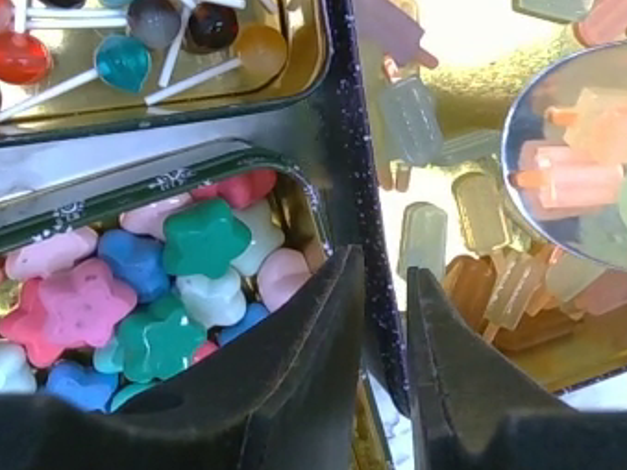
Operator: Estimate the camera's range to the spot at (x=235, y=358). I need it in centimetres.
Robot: 9.8
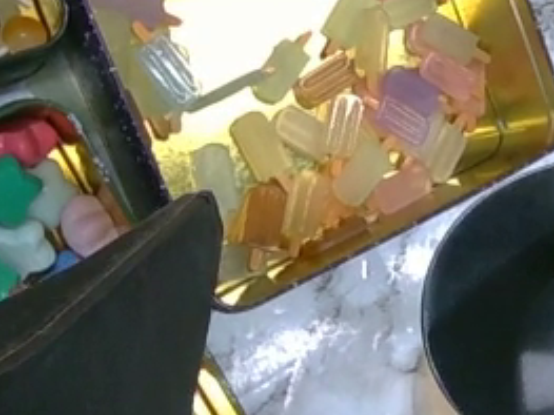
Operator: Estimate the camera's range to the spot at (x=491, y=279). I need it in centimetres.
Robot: 14.2
